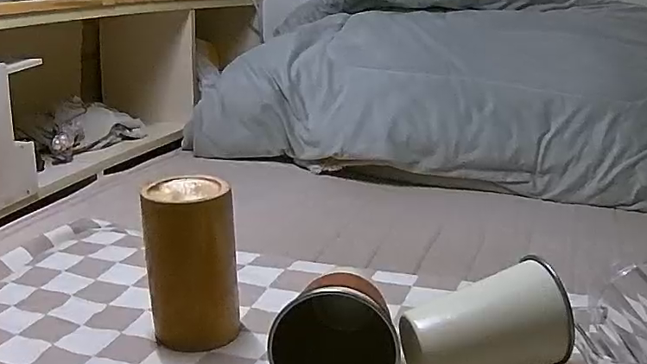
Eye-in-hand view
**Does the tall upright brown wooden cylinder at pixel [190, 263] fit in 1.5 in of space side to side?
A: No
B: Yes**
A

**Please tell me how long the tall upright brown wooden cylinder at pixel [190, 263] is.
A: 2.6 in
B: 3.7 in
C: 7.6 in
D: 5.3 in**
D

